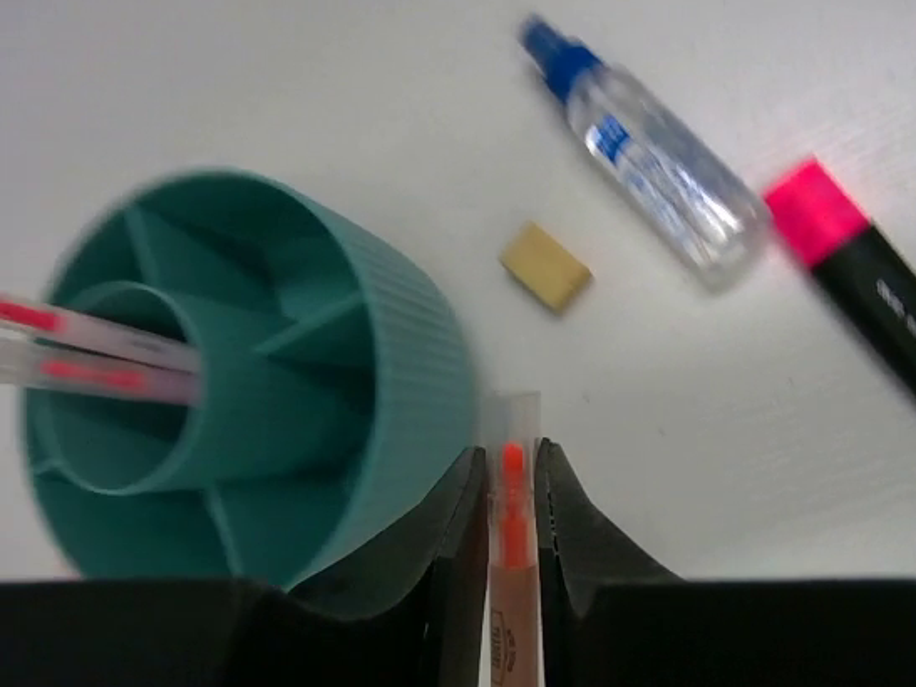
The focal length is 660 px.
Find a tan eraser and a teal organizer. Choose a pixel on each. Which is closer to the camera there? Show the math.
Tan eraser: at (548, 270), depth ≈ 27.0 cm
Teal organizer: at (337, 411), depth ≈ 23.2 cm
Depths: 23.2 < 27.0
Closer: teal organizer
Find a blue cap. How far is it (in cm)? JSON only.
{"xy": [563, 59], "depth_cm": 26.2}
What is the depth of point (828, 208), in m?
0.238
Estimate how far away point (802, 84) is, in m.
0.258
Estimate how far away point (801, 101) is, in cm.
25.8
